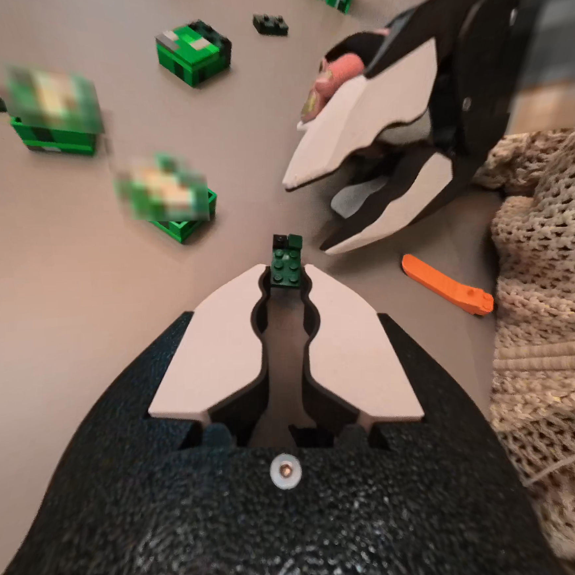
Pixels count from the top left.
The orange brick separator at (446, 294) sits 0.19 m from the camera.
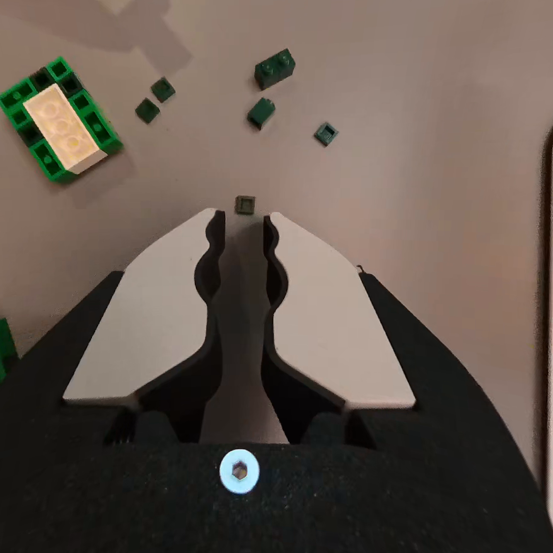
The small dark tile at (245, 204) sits 0.15 m from the camera.
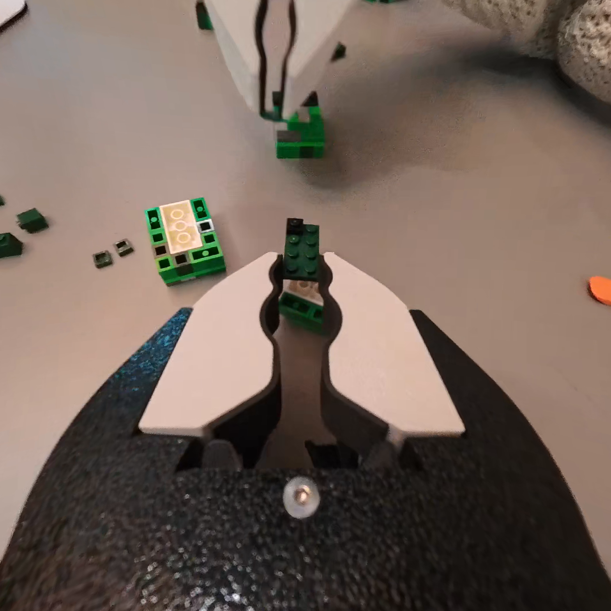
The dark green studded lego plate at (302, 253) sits 0.14 m from the camera.
